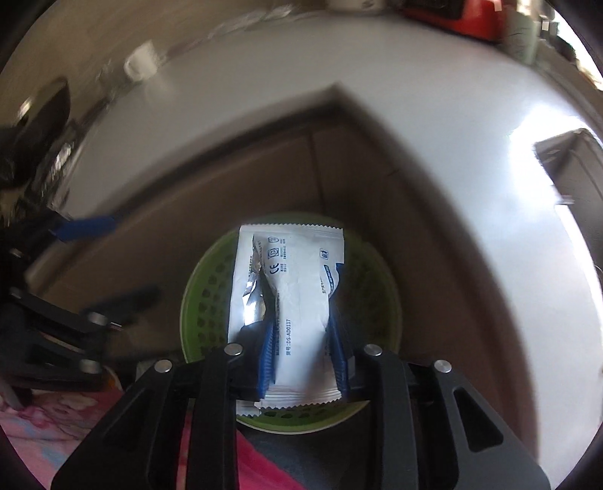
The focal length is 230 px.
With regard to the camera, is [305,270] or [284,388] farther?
[305,270]

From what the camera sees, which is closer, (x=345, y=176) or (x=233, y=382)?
(x=233, y=382)

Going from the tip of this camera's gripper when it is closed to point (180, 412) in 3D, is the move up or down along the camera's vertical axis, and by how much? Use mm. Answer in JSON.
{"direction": "down", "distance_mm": 19}

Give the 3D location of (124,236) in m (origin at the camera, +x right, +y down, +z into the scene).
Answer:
(-0.203, -0.013, 0.211)

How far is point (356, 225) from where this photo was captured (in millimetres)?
318

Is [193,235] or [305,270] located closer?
[305,270]

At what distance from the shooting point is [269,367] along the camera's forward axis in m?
0.082

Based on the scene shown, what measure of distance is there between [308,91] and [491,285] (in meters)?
0.183

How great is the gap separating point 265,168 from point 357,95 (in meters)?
0.120

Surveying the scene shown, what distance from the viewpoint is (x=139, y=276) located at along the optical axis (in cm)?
28.2

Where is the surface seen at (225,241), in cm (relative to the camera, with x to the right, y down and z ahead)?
(-9.1, -0.8, 27.5)

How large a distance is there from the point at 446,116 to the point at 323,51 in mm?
160

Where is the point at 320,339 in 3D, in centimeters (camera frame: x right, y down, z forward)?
(0.9, 4.1, 9.8)

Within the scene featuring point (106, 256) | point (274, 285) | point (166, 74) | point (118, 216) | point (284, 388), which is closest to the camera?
point (284, 388)

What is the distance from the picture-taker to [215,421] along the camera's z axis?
4.6 centimetres

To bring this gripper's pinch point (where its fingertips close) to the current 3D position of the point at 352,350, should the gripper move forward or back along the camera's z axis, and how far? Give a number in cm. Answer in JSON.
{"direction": "back", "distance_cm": 5.1}

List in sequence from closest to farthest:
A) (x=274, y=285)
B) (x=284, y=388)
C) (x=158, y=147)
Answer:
1. (x=284, y=388)
2. (x=274, y=285)
3. (x=158, y=147)

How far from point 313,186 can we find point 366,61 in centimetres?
16.0

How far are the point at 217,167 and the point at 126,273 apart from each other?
21.4cm

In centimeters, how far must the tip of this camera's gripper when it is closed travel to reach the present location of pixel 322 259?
3.2

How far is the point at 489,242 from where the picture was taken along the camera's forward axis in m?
0.080

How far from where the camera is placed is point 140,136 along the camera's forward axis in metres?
0.171

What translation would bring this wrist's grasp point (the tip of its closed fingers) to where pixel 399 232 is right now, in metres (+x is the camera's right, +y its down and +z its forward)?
(0.091, -0.051, 0.072)

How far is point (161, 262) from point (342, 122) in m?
0.285

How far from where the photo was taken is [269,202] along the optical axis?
0.272m

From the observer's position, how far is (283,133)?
193 mm

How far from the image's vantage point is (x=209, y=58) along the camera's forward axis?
26.4 cm
